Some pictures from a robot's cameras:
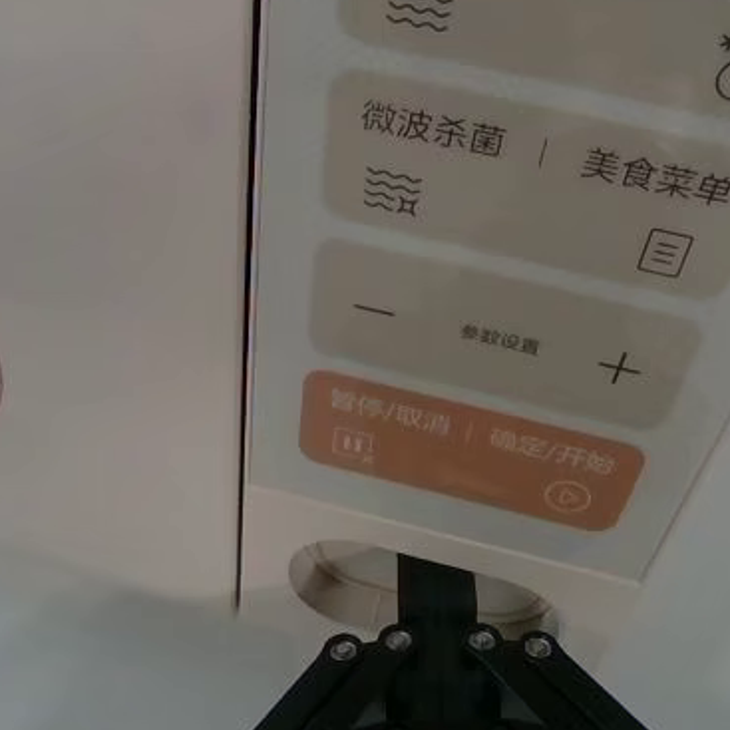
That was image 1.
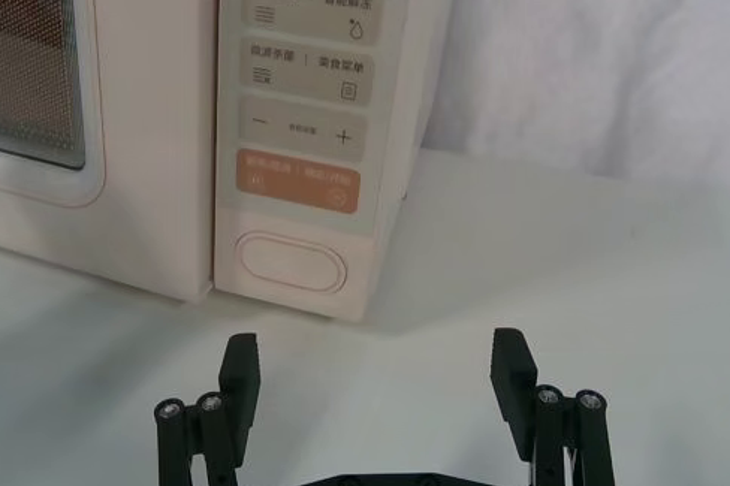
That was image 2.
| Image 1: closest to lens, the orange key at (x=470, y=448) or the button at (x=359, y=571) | the orange key |
